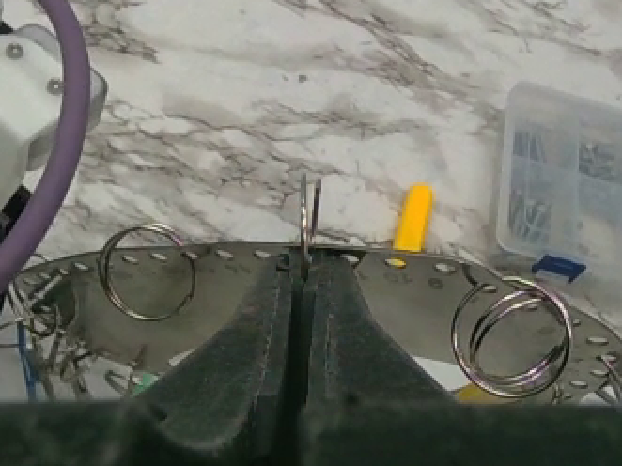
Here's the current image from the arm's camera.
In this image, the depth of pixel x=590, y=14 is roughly 62.6 cm.
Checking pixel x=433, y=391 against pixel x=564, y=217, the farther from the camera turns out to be pixel x=564, y=217.
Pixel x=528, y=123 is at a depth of 50.2 cm.
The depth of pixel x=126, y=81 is 50.8 cm.
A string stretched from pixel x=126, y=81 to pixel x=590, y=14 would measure 40.2 cm.
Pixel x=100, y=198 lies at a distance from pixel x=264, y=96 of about 13.6 cm.
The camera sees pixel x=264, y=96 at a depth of 52.2 cm.
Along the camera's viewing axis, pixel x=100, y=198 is 46.5 cm out.
